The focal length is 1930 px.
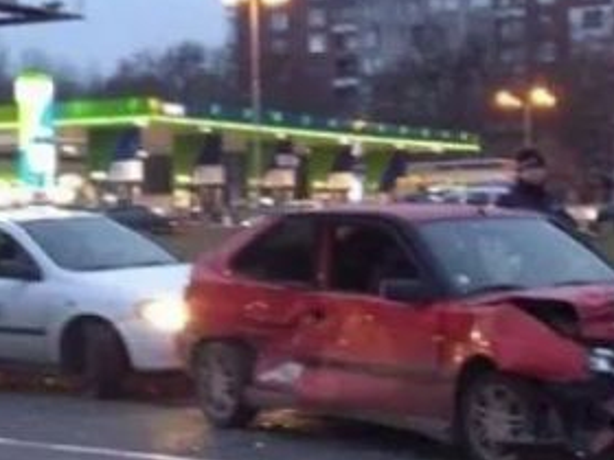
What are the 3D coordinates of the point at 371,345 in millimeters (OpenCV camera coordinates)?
(366, 651, 10901)

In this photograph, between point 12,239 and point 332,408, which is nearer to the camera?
point 332,408

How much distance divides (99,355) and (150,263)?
3.36ft

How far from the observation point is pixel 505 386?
9.98 m

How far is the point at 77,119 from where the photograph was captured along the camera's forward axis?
2981 inches

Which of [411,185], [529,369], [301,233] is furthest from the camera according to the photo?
[411,185]

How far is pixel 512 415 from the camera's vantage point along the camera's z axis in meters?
9.98

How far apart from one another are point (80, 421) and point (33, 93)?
117ft

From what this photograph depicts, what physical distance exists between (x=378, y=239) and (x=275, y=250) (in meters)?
0.99

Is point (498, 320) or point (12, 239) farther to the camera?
point (12, 239)

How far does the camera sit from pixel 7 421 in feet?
42.6

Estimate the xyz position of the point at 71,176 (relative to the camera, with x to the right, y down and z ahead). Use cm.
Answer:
(-898, -204, 7409)

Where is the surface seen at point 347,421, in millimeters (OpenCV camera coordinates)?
(255, 1205, 12093)

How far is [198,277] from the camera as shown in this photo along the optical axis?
12.5m

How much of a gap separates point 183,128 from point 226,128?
2.24 metres

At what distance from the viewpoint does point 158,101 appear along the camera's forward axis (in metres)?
73.7

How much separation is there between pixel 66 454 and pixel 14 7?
4834cm

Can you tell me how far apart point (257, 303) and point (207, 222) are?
162 feet

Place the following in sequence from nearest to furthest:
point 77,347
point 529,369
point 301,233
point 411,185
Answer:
point 529,369 → point 301,233 → point 77,347 → point 411,185

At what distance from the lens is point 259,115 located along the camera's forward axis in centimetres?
7346

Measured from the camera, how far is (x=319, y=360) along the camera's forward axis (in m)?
11.3

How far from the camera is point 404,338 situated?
1062cm
